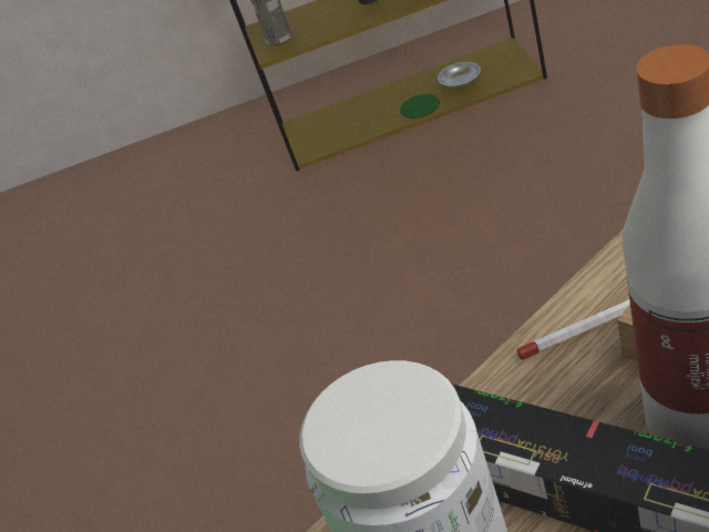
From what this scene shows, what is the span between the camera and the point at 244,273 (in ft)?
7.067

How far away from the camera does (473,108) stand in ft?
7.852

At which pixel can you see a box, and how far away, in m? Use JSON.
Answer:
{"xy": [622, 474], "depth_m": 0.491}

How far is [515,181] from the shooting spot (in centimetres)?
213.1

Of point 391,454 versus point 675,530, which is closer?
point 391,454

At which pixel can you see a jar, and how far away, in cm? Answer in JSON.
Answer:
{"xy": [397, 454], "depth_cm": 40.2}

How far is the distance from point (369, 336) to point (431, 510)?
1494mm

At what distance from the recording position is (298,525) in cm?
160.9

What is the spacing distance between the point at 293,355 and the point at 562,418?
4.630 feet

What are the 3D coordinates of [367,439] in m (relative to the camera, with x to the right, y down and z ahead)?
(0.005, 0.073, 0.413)

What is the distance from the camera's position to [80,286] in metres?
2.288

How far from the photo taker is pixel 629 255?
0.460m

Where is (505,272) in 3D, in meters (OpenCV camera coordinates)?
(0.298, 0.012, 1.924)

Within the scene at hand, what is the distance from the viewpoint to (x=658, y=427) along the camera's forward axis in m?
0.530

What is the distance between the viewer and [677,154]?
16.37 inches

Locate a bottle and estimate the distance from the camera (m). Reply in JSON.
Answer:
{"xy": [690, 265], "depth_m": 0.439}

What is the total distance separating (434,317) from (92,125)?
4.162 ft

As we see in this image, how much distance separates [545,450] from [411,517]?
137 mm
